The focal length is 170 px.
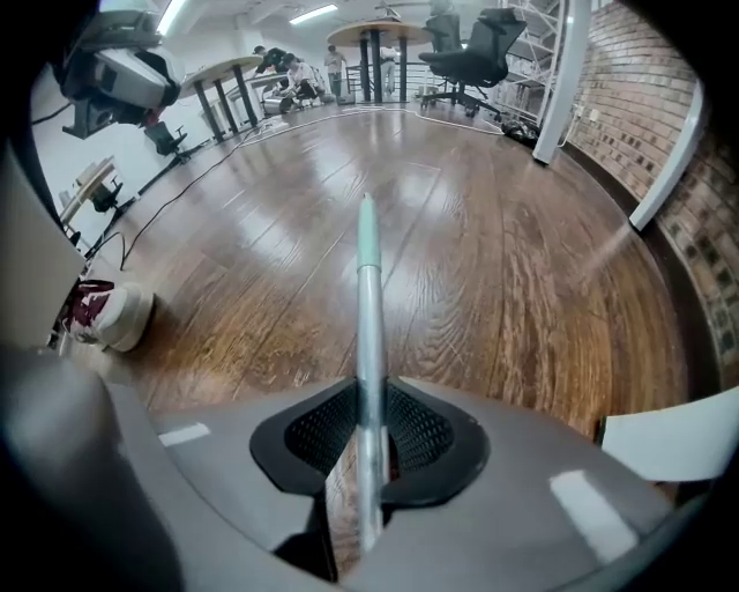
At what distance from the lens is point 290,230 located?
19.0cm

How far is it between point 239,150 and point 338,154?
0.63 metres

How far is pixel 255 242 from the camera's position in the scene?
0.19 m

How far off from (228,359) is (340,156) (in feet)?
1.29

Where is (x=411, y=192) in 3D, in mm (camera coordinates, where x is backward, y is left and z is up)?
(-218, -55, 136)

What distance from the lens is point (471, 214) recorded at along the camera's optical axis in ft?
0.62

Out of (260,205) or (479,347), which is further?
(260,205)

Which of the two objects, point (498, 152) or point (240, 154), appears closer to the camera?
point (498, 152)

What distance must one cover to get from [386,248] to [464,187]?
0.599ft

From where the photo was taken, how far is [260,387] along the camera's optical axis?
107 millimetres

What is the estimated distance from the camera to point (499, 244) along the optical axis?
0.537 feet

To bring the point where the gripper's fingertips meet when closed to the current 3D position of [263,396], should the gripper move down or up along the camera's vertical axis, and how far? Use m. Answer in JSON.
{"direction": "down", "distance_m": 0.023}

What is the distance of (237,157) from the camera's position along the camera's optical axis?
1.492ft

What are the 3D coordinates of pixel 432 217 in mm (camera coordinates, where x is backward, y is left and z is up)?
(-187, -71, 86)

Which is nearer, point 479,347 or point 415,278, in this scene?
point 479,347

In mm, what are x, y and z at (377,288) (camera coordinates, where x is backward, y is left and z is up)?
(-136, -4, 3)

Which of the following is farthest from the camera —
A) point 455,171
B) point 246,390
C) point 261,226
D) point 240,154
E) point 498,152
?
point 240,154

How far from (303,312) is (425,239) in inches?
5.33

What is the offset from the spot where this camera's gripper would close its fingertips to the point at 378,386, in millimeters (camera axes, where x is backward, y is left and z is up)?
(1, -11, -9)

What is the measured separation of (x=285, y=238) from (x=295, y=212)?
2.06 inches

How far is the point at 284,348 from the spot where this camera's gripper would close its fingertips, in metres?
0.06

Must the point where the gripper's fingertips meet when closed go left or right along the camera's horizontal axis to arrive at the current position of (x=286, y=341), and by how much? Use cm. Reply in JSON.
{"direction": "left", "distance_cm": 5.8}

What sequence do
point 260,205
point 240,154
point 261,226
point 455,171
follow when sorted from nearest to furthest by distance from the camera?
1. point 261,226
2. point 260,205
3. point 455,171
4. point 240,154

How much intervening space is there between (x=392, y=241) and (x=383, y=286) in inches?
2.14

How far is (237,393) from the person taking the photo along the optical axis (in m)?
0.10

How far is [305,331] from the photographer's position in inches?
5.04

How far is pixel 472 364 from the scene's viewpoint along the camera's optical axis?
0.356ft
